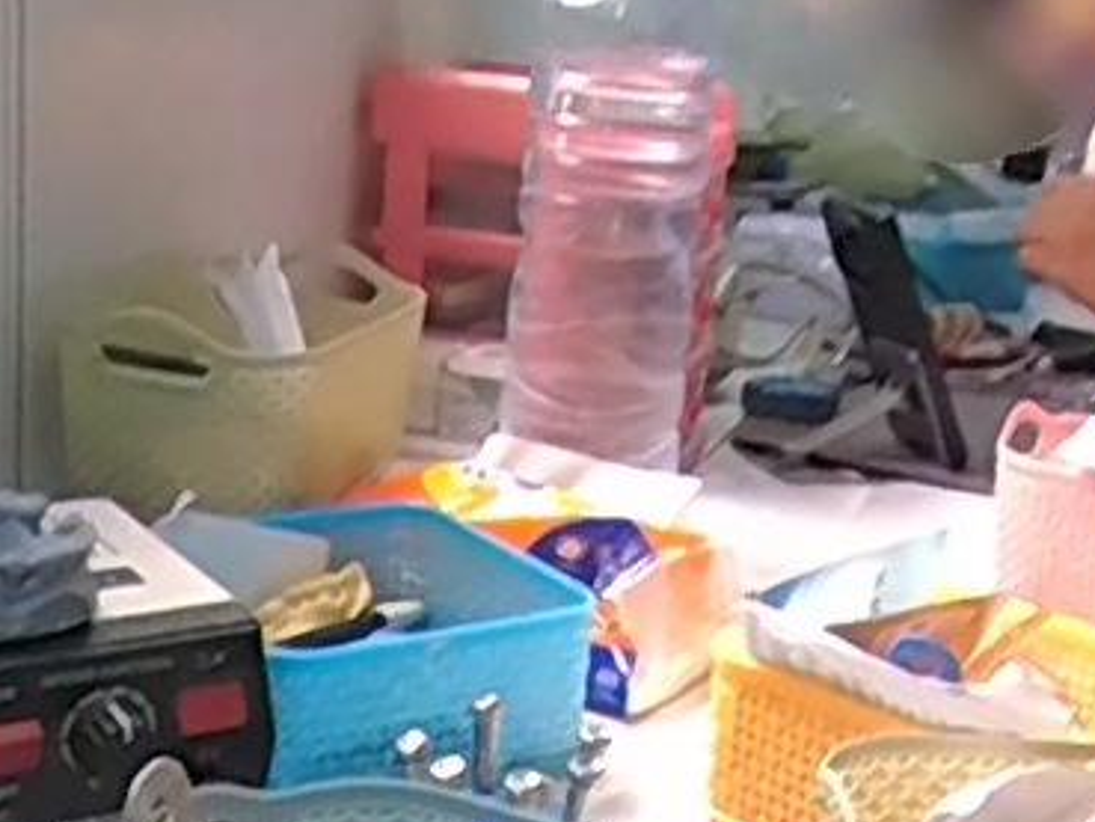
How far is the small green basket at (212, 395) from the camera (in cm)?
76.3
